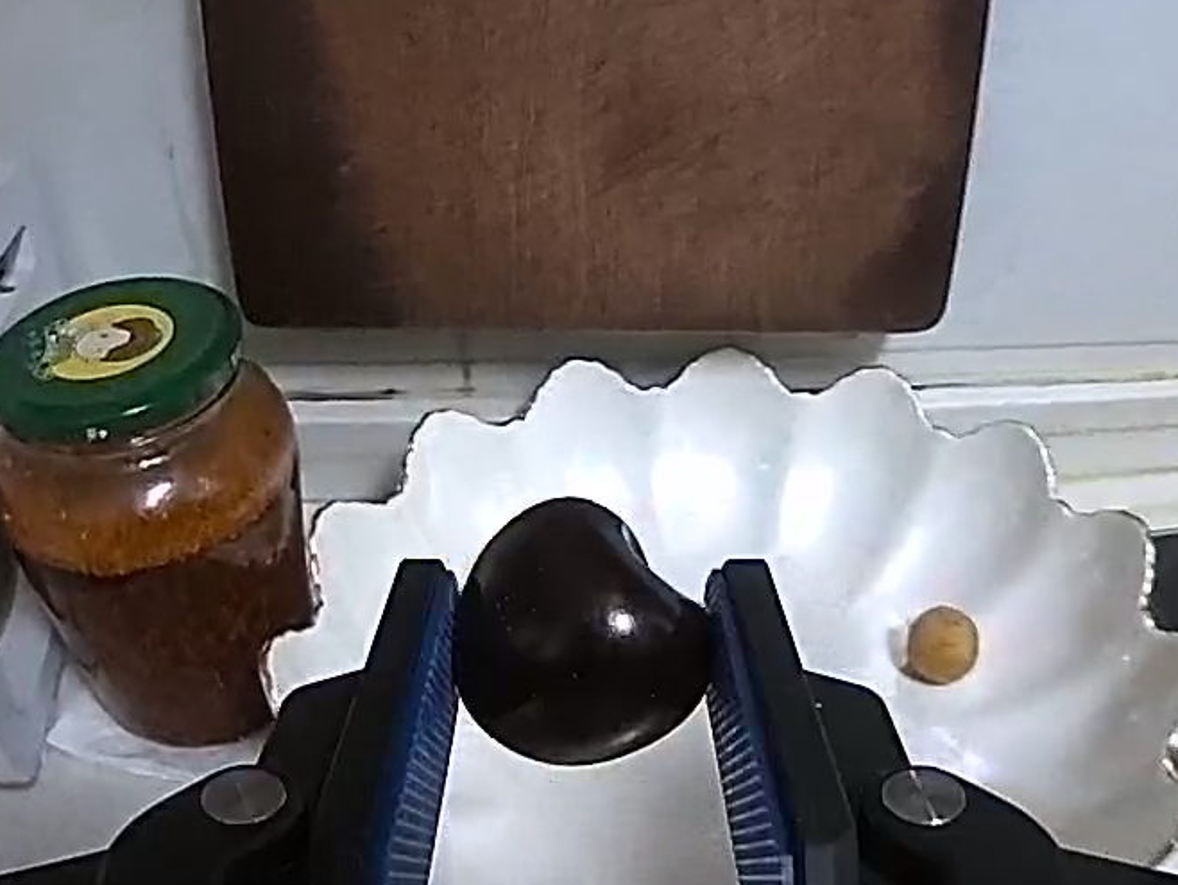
Operator: Is the scalloped white bowl located at 1023,525 nearer to the camera than the dark plum located at 582,631, or the other way round?
Robot: the dark plum
Operator: Tell me the width of the dark plum located at 582,631 in the real world. Give it in meters.
Robot: ~0.028 m
